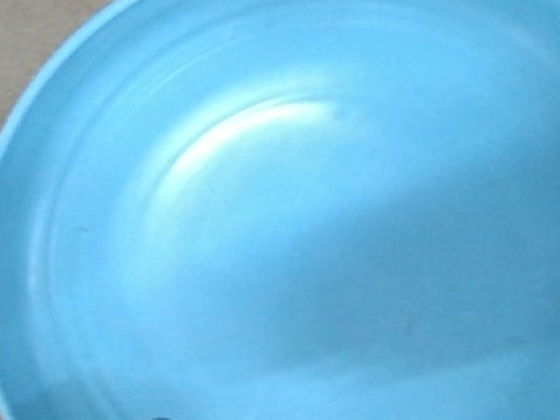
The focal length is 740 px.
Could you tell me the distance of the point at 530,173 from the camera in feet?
0.647

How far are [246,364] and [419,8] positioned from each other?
0.113m

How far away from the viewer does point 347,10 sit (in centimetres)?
18.5

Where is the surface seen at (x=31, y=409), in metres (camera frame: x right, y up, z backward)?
(-0.074, -0.059, -0.214)

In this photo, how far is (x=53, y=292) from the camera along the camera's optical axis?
21.4 centimetres

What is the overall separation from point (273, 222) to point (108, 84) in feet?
0.192

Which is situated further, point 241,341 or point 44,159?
point 241,341

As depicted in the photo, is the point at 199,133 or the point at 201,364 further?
the point at 201,364

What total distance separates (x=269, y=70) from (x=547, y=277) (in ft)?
0.314

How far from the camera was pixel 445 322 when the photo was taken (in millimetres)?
212

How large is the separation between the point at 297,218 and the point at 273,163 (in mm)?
17

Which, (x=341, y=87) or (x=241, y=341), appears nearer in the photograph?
(x=341, y=87)

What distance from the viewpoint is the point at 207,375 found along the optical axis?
0.731ft

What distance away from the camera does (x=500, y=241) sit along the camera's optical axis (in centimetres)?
20.4

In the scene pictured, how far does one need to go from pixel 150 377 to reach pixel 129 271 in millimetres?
35

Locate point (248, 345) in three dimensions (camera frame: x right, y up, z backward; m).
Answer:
(-0.010, -0.041, -0.219)

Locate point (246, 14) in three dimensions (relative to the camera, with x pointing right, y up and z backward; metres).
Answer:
(-0.008, 0.049, -0.186)

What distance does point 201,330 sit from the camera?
0.719ft

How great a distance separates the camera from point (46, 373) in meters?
0.218

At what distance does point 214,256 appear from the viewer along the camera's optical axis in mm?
213
